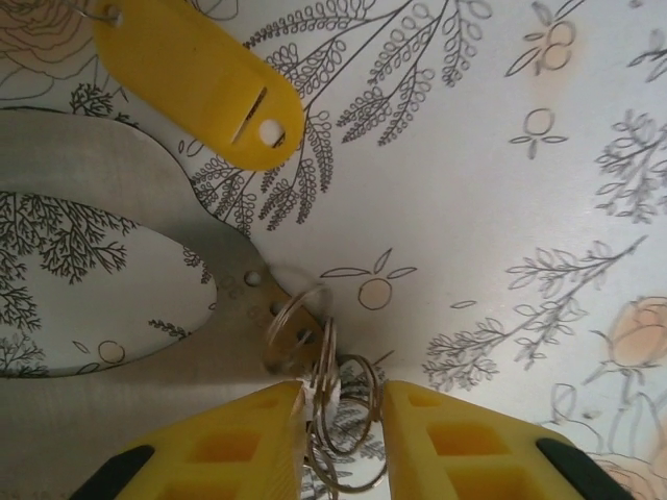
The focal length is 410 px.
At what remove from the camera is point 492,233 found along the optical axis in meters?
0.093

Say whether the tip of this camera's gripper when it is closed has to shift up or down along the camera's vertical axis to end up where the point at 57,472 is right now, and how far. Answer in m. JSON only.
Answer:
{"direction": "down", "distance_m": 0.034}

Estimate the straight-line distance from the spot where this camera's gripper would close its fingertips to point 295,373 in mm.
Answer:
18

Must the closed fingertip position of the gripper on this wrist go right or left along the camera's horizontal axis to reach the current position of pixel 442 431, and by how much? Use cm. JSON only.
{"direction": "right", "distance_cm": 1.7}

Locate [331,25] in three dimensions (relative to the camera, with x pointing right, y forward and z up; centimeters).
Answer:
(-0.1, 8.3, 4.6)

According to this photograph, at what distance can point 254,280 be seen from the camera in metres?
0.101

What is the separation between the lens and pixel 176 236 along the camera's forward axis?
99mm

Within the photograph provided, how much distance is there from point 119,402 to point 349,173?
92 mm

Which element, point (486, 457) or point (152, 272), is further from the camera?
point (152, 272)

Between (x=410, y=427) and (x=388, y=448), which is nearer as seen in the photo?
(x=410, y=427)

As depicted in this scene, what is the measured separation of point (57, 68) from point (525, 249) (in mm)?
113

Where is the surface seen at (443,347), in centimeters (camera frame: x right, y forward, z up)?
(2.7, 10.2, -2.4)

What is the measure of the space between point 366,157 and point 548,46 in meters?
0.043

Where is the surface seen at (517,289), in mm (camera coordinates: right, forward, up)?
(43, 96, -9)

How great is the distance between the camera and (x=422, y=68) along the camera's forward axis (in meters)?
0.084

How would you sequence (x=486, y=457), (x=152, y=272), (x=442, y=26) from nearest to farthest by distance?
(x=486, y=457) < (x=442, y=26) < (x=152, y=272)

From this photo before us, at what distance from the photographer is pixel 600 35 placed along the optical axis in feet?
0.262

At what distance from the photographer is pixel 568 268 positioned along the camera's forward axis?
0.307 ft

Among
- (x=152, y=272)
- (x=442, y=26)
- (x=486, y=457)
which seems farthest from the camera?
(x=152, y=272)

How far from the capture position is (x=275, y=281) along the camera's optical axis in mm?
100

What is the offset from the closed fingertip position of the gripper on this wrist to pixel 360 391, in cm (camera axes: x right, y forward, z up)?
(0.4, 1.3, -0.3)

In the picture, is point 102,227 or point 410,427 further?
point 102,227

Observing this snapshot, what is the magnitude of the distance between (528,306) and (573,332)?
1.3 cm

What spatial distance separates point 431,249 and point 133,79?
0.250ft

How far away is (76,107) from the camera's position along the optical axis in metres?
0.092

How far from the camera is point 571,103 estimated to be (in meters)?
0.084

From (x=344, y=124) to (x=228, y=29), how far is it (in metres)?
0.031
